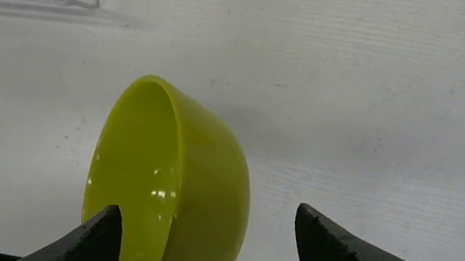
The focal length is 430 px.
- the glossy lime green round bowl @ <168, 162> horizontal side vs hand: left
